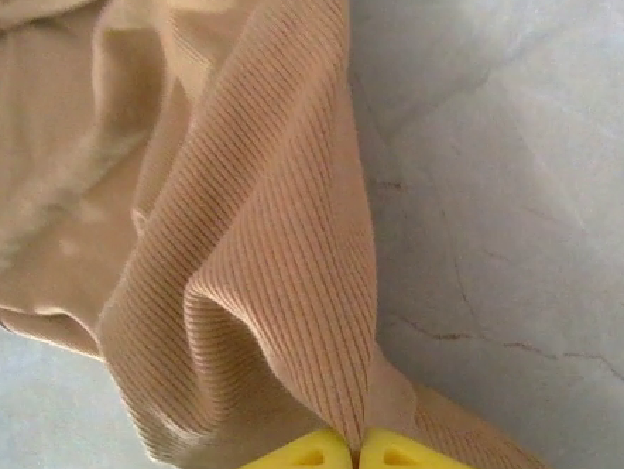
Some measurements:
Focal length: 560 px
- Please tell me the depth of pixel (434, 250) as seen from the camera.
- The camera is separated from pixel (434, 250) by 0.182 meters.
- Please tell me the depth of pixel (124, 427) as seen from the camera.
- The camera is separated from pixel (124, 427) by 0.284 meters.
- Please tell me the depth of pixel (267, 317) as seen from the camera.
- The camera is separated from pixel (267, 317) by 0.105 meters.
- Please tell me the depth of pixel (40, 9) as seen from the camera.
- The camera is separated from pixel (40, 9) by 0.284 meters.
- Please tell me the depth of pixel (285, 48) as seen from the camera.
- The camera is separated from pixel (285, 48) by 0.156 meters.
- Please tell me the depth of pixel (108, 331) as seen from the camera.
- The camera is separated from pixel (108, 331) by 0.155 meters.
